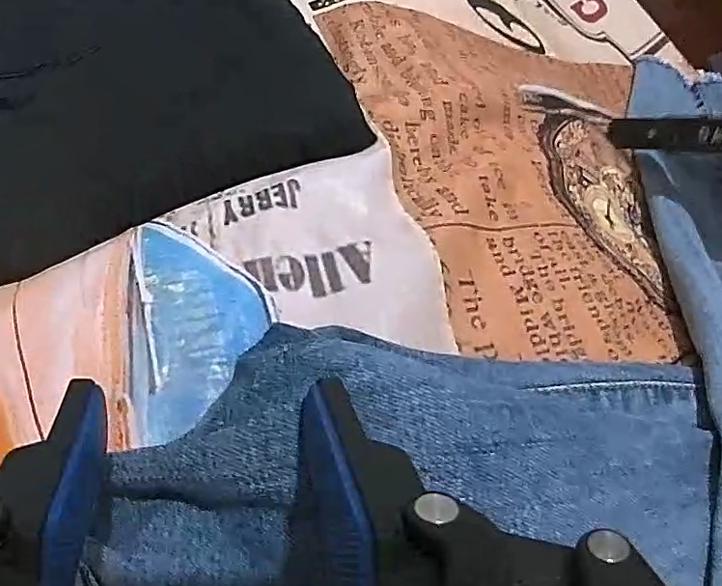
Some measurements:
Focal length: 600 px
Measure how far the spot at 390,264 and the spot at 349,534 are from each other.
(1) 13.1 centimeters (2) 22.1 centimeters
(1)
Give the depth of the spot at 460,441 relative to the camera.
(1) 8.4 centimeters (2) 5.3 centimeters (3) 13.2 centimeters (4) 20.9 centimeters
(3)
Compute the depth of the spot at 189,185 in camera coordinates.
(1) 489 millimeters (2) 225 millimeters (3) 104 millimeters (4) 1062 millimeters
(2)
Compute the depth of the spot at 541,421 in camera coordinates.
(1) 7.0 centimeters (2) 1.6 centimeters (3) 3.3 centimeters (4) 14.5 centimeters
(4)
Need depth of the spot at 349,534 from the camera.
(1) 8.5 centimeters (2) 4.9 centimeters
(1)
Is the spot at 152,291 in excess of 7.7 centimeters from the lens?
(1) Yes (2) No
(1)
